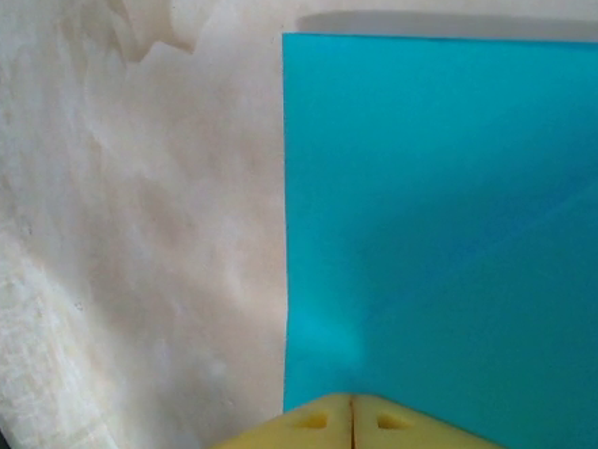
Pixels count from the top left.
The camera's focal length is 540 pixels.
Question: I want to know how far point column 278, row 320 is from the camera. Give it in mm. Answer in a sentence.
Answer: Point column 278, row 320 lies at roughly 109 mm from the camera.

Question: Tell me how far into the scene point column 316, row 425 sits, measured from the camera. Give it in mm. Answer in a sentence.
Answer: From where the picture was taken, point column 316, row 425 is about 81 mm away.

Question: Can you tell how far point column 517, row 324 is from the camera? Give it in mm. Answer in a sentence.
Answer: Along the camera's viewing axis, point column 517, row 324 is 69 mm out.

